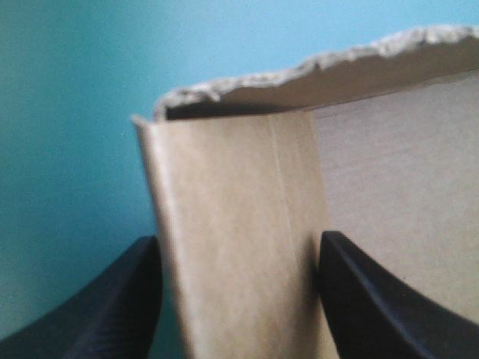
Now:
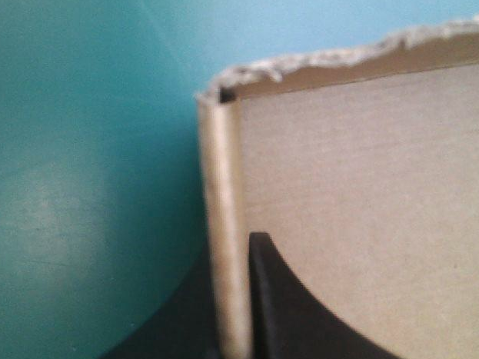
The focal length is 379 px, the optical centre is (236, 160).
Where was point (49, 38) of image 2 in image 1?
[105, 108]
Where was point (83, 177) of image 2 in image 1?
[111, 193]
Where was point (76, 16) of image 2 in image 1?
[124, 97]
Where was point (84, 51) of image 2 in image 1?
[126, 117]
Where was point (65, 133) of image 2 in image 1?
[104, 164]
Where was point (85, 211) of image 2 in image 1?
[109, 217]
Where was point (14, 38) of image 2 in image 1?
[83, 106]
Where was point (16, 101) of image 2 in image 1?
[76, 142]
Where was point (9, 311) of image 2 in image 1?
[36, 292]
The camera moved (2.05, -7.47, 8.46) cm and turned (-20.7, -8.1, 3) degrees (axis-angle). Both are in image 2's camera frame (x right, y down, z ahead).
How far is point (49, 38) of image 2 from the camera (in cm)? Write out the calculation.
Match in image 1: (105, 108)
Lens distortion: small
Corrected for the turn = (105, 108) rotated by (20.7, 8.1, -3) degrees = (145, -34)
Disparity in x = 145 - 49 = 96 px
Pixels from centre = 145 - 236 = -91 px
Depth = (focal length × move right - pixels from centre × move ahead) / disparity = (379 × 2.05 - (-91) × 8.46) / 96 = (776.95 - (-769.86)) / 96 = 1546.81 / 96 = 16.1 cm
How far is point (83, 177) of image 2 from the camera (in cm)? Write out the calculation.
Match in image 1: (111, 193)
Lens distortion: small
Corrected for the turn = (111, 193) rotated by (20.7, 8.1, -3) degrees = (164, 60)
Disparity in y = 60 - 177 = -117 px
Pixels from centre = 60 - 160 = -100 px
Depth = (focal length × move down - pixels from centre × move ahead) / disparity = (379 × (-7.47) - (-100) × 8.46) / (-117) = (-2831.13 - (-846)) / (-117) = -1985.13 / (-117) = 17.0 cm
